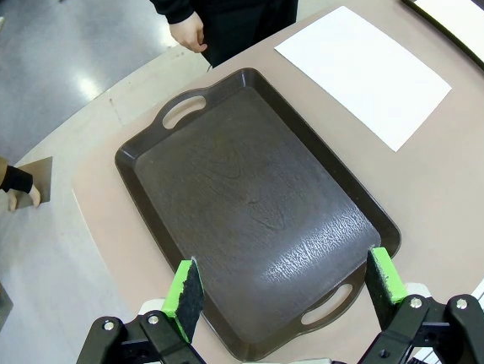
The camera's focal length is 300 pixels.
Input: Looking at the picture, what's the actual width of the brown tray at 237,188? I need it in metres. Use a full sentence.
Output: The brown tray at 237,188 is approximately 0.290 metres in width.
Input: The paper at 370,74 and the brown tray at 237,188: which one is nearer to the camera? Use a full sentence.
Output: Of the paper at 370,74 and the brown tray at 237,188, the camera is closer to the brown tray.
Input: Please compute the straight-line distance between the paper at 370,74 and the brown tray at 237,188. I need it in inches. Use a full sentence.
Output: The distance from the paper at 370,74 to the brown tray at 237,188 is 12.8 inches.
